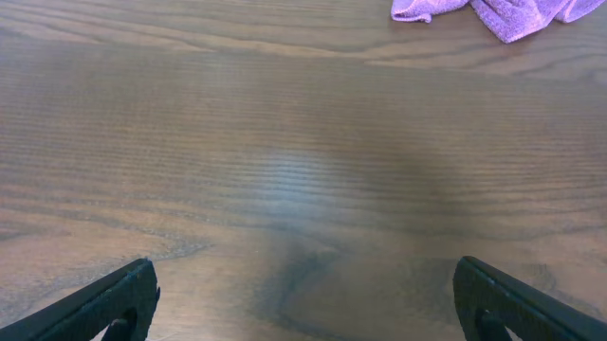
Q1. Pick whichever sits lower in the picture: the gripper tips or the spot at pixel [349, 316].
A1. In the picture, the spot at pixel [349, 316] appears lower than the gripper tips.

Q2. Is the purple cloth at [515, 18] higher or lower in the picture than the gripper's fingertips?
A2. In the picture, the purple cloth at [515, 18] appears higher than the gripper's fingertips.

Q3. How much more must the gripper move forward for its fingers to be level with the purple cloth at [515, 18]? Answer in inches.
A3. About 10.8 inches.

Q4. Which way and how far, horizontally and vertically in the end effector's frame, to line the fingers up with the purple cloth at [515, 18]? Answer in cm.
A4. It's 21.6 centimeters right and 8.2 centimeters up.

